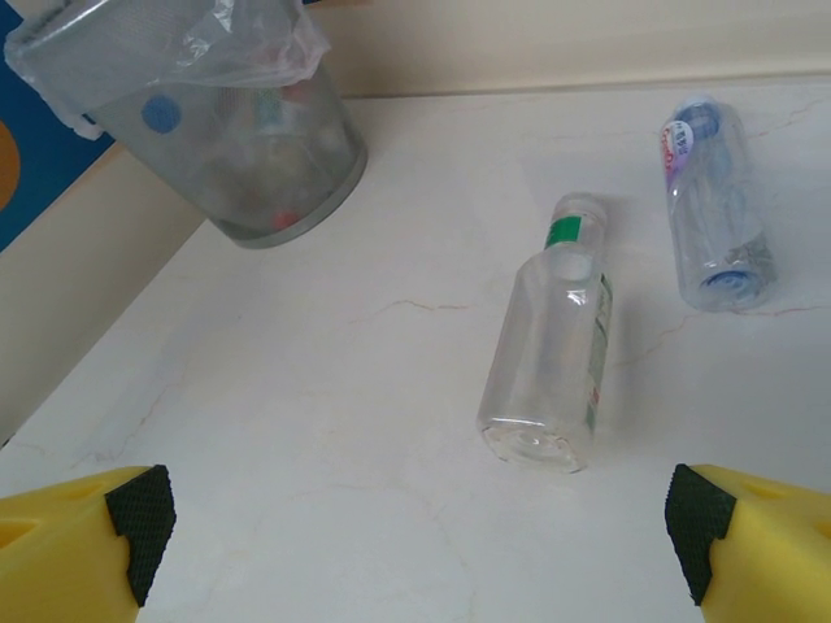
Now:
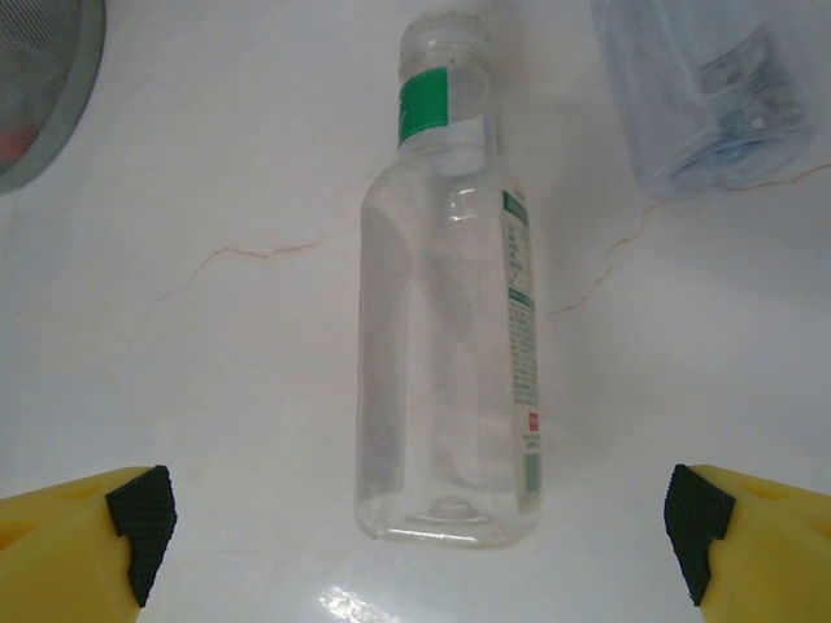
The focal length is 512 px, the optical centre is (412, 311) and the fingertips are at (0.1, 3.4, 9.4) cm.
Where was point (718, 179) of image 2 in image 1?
[728, 301]
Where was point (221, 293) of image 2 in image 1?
[394, 325]
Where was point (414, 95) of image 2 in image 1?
[559, 226]
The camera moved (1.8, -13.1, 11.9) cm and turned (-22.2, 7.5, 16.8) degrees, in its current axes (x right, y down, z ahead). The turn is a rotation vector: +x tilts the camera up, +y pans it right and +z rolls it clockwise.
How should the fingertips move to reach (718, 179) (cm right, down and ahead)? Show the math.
Match in image 1: (728, 301)
Lens distortion: small
Without the rotation = (728, 301) rotated by (22.2, -7.5, -16.8) degrees = (627, 11)
Shift in y = 11 - 179 = -168 px
Pixels from centre = 11 - 311 = -300 px
Depth = (focal length * move down - pixels from centre * move ahead) / shift = (512 * (-13.1) - (-300) * 11.9) / (-168) = (-6707.2 - (-3570)) / (-168) = -3137.2 / (-168) = 18.7 cm
Right of the camera = (x - centre x) * depth / focal length = (718 - 412) * 18.7 / 512 = 11.2 cm
Down from the camera = (y - centre y) * depth / focal length = (179 - 311) * 18.7 / 512 = -4.8 cm
From the fingertips = (right, down, depth) - fingertips = (11.2, -4.8, 18.7) - (0.1, 3.4, 9.4) = (11.1, -8.2, 9.3) cm
Between the fingers? no
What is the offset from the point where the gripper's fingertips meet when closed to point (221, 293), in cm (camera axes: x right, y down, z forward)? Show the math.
Match in image 1: (394, 325)
Lens distortion: small
Without the rotation = (394, 325) rotated by (22.2, -7.5, -16.8) degrees = (297, 135)
Shift in y = 135 - 293 = -158 px
Pixels from centre = 135 - 311 = -176 px
Depth = (focal length * move down - pixels from centre * move ahead) / shift = (512 * (-13.1) - (-176) * 11.9) / (-158) = (-6707.2 - (-2094.4)) / (-158) = -4612.8 / (-158) = 29.2 cm
Right of the camera = (x - centre x) * depth / focal length = (221 - 412) * 29.2 / 512 = -10.9 cm
Down from the camera = (y - centre y) * depth / focal length = (293 - 311) * 29.2 / 512 = -1.0 cm
From the fingertips = (right, down, depth) - fingertips = (-10.9, -1.0, 29.2) - (0.1, 3.4, 9.4) = (-11.0, -4.4, 19.8) cm
Between the fingers? no
